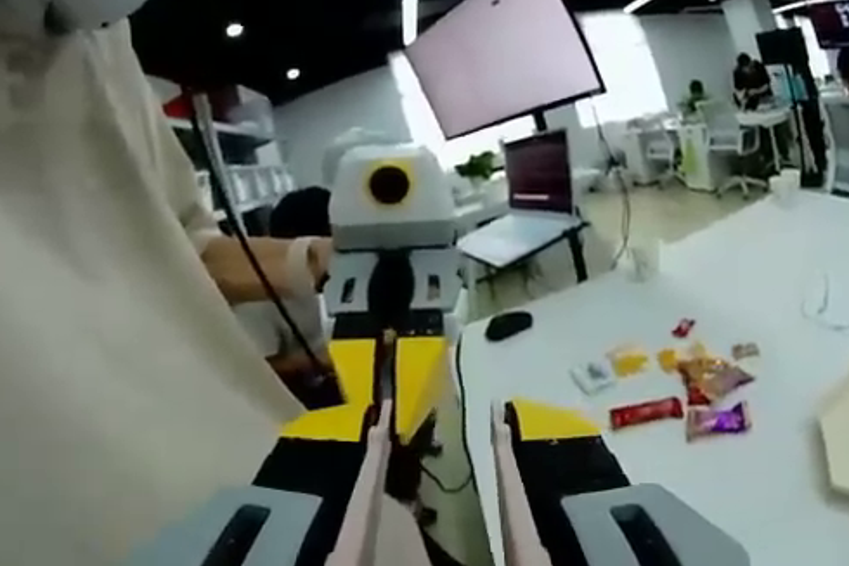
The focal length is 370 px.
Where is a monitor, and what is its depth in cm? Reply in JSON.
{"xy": [506, 47], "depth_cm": 81.0}
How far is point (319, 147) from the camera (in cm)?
466.5
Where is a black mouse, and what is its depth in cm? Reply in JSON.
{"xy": [506, 321], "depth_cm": 72.1}
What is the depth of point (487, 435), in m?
0.455
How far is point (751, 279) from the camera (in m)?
0.522
